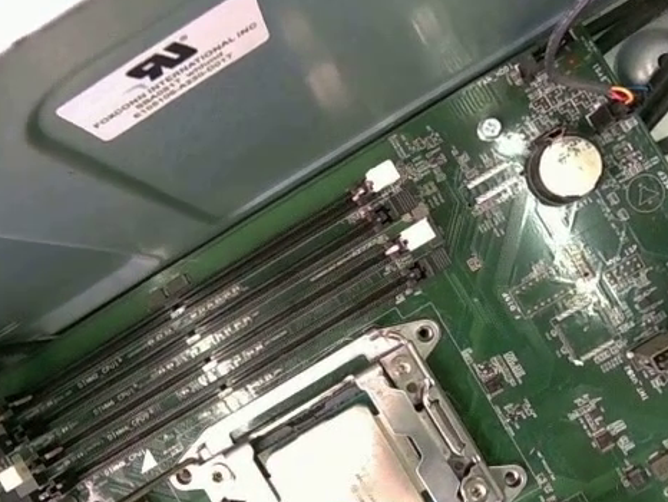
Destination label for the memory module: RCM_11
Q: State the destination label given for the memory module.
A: RCM_11
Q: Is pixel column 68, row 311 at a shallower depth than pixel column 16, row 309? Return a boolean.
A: false
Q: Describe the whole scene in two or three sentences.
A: The photo looks down at the inside of a computer, with a green circuit board next to a grey metal panel. Long dark memory slots run diagonally across the board beside a metal-framed processor socket. A round silver battery and many small electronic components sit on the right side of the board.
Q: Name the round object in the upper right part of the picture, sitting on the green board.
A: A coin cell battery
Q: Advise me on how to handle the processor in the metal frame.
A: Ground yourself against static first, then release the frame gently and hold the processor only by its edges.
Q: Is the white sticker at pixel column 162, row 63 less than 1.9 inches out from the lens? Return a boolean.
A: false
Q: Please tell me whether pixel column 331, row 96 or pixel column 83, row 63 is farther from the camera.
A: pixel column 331, row 96
